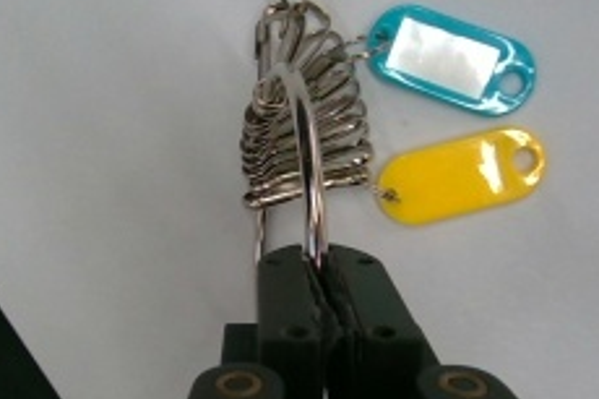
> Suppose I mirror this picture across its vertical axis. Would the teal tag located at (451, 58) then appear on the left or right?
left
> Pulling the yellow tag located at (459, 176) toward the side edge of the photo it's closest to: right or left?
right
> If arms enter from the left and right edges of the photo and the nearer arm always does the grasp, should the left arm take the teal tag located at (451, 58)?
no
